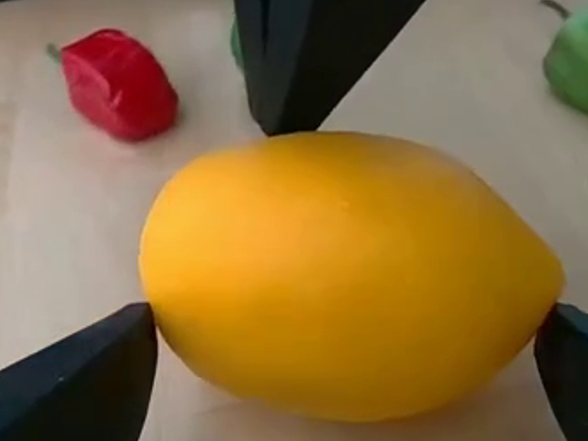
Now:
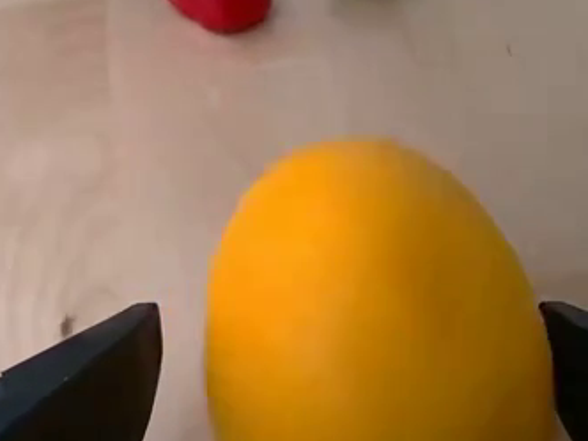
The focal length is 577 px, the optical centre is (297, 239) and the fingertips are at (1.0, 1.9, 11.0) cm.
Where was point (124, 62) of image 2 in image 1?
[23, 170]
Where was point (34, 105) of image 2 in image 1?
out of view
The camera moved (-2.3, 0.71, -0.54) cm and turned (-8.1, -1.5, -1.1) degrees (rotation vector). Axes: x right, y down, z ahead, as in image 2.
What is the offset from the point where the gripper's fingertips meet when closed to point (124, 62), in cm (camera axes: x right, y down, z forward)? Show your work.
Match in image 1: (23, 170)
Lens distortion: small
Without the rotation = (23, 170) rotated by (8.1, 1.5, 1.1) degrees = (36, 81)
Shift in x = 36 - 124 = -88 px
Pixels from centre = 36 - 297 = -261 px
Depth = (focal length × move right - pixels from centre × move ahead) / shift = (577 × (-2.3) - (-261) × (-0.54)) / (-88) = (-1327.1 - 140.94) / (-88) = -1468.04 / (-88) = 16.7 cm
Right of the camera = (x - centre x) × depth / focal length = (124 - 297) × 16.7 / 577 = -5.0 cm
Down from the camera = (y - centre y) × depth / focal length = (62 - 239) × 16.7 / 577 = -5.1 cm
Offset = (right, down, depth) - fingertips = (-5.0, -5.1, 16.7) - (1.0, 1.9, 11.0) = (-6.0, -7.0, 5.7) cm
Would closing now pinch that exact spot? no
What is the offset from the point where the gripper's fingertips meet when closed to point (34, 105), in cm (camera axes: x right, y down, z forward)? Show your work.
Match in image 1: out of view, so can't triangulate
Depth by eye ≈ 16.3 cm
Right of the camera = (x - centre x) × depth / focal length = (34 - 297) × 16.3 / 577 = -7.4 cm
Down from the camera = (y - centre y) × depth / focal length = (105 - 239) × 16.3 / 577 = -3.8 cm
Offset = (right, down, depth) - fingertips = (-7.4, -3.8, 16.3) - (1.0, 1.9, 11.0) = (-8.4, -5.7, 5.3) cm
Would closing now pinch that exact spot? no
